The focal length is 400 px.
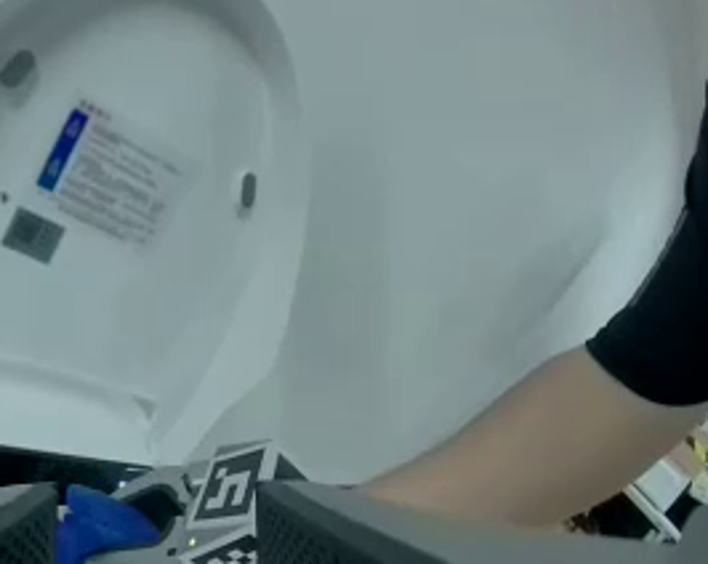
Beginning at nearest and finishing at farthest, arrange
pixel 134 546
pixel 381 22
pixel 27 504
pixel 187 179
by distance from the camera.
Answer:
pixel 27 504 < pixel 134 546 < pixel 187 179 < pixel 381 22

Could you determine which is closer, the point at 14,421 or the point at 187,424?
the point at 14,421

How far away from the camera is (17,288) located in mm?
286

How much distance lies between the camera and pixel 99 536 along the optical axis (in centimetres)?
26.4

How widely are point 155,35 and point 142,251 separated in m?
0.213

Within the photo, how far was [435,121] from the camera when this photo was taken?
617 millimetres

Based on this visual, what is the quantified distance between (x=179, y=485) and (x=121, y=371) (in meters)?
0.160

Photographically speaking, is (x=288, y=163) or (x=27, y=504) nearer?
(x=27, y=504)

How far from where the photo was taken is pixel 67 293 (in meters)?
0.324

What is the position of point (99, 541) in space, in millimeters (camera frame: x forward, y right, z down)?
(264, -198, 236)

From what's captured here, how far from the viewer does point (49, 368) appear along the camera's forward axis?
0.331m

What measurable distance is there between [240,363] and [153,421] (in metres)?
0.135

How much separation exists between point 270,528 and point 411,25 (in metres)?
0.605

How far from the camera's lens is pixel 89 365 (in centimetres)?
36.4

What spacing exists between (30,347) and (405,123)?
559mm

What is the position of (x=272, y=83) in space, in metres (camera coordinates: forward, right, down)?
(0.394, -0.070, -0.205)

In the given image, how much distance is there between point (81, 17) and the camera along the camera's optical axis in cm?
25.2

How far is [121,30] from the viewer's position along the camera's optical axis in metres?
0.281

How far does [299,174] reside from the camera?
429mm

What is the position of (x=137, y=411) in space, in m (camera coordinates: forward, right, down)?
(0.414, -0.244, 0.159)

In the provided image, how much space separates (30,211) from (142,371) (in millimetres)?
225

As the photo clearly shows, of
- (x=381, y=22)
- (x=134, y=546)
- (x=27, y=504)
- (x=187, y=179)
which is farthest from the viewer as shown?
(x=381, y=22)

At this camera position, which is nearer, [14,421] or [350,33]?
[14,421]
